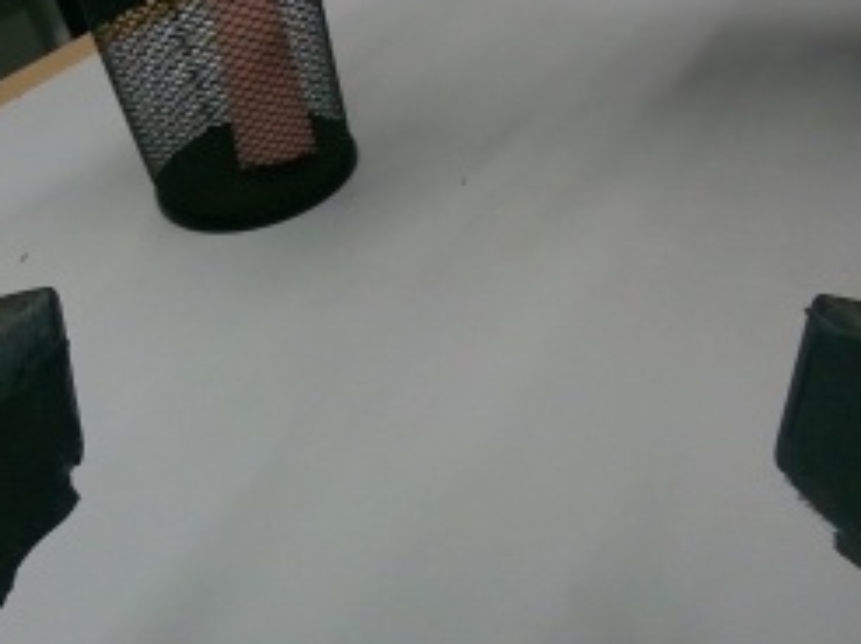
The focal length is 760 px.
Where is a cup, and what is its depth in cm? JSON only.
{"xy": [225, 82], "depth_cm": 25.1}
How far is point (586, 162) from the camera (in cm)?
27.8
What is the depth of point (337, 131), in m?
0.285
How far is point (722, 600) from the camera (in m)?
0.150
